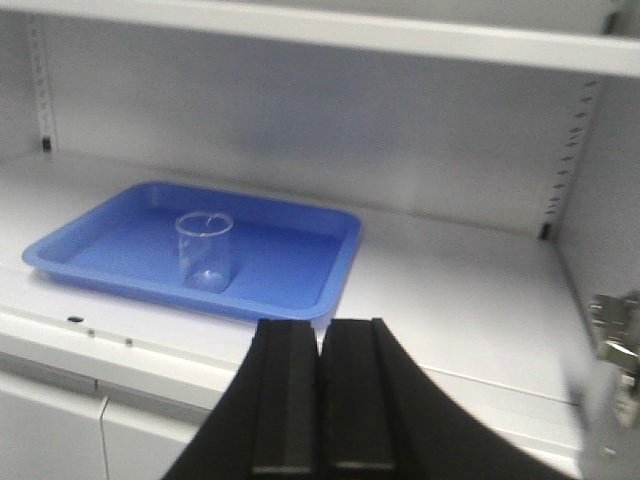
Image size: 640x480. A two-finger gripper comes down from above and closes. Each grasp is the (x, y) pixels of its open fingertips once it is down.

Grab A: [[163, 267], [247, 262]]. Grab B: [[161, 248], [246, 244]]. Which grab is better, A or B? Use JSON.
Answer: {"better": "B", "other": "misses"}

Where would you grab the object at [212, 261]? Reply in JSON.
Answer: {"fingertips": [[168, 242], [240, 240]]}

